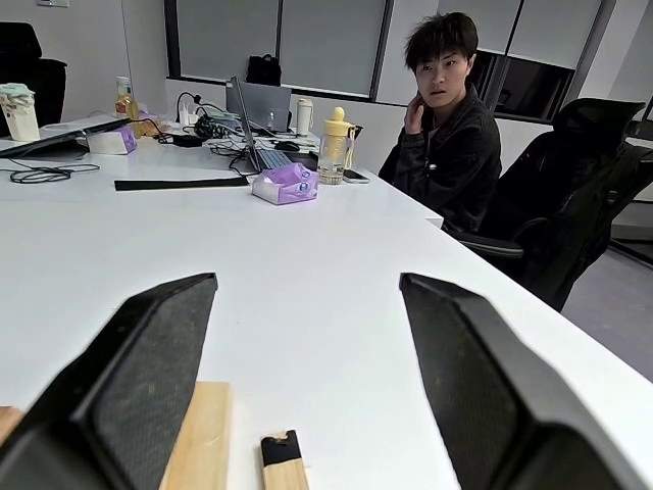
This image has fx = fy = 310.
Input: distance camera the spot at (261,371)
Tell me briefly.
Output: Somewhere near 0.237 m.
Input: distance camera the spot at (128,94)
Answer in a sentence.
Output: The spot at (128,94) sits about 0.952 m away.
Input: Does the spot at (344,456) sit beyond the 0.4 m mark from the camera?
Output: no
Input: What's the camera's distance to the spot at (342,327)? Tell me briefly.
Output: Roughly 0.290 m from the viewpoint.
